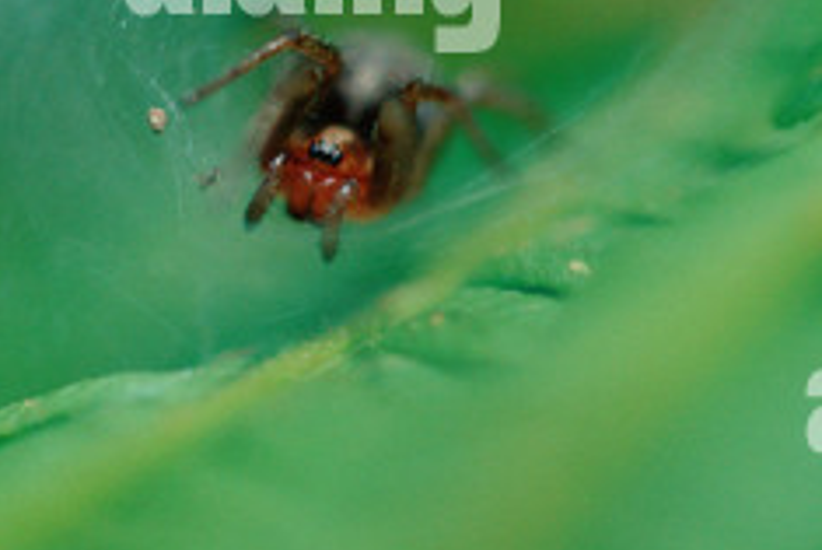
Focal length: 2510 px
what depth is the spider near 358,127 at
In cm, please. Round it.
Estimated at 10 cm.

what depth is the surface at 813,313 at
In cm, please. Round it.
Estimated at 7 cm.

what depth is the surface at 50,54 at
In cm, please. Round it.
Estimated at 9 cm.

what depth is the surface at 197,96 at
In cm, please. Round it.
Estimated at 10 cm.

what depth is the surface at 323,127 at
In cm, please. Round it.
Estimated at 10 cm.

